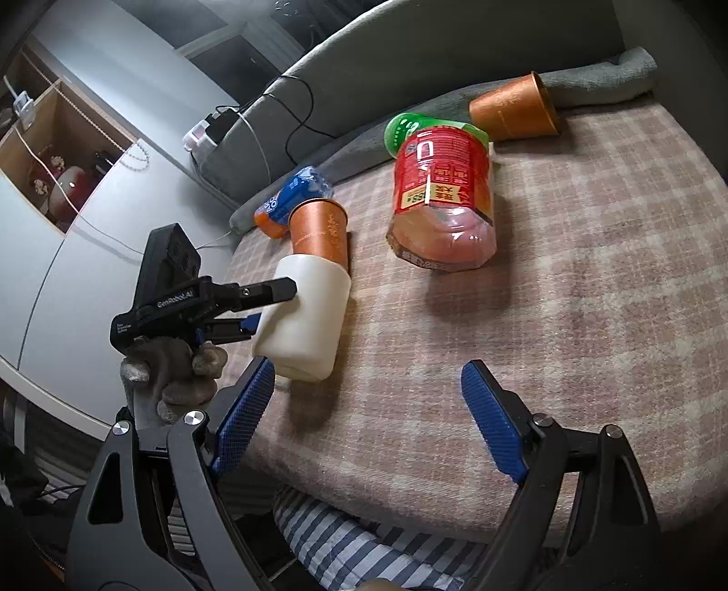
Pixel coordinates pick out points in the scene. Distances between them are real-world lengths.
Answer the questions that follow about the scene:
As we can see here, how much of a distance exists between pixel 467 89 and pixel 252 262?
1.490ft

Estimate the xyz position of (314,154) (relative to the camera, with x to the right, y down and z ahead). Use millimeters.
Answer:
(-90, -233, 448)

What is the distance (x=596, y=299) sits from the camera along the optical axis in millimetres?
131

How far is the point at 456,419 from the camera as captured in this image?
15.6 centimetres

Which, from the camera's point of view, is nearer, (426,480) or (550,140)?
(426,480)

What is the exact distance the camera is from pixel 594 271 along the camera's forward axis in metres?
0.140

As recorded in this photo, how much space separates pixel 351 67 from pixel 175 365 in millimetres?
408

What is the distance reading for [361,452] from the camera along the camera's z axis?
0.182 m

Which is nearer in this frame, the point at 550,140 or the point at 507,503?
the point at 507,503

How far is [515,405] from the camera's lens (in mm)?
76

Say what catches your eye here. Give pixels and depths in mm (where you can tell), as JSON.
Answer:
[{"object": "white cup", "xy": [310, 318], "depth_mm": 219}, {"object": "grey cushion", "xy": [592, 82]}]

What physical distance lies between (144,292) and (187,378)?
3.20 inches

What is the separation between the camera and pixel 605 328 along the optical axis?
0.120 m

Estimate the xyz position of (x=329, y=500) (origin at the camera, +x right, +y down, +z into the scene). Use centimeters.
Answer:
(-3.0, 17.5, 18.0)

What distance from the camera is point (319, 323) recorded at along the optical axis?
222mm

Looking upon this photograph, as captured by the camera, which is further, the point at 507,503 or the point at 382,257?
the point at 382,257

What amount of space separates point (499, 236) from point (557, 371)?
0.386 ft

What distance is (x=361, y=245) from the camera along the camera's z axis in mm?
316
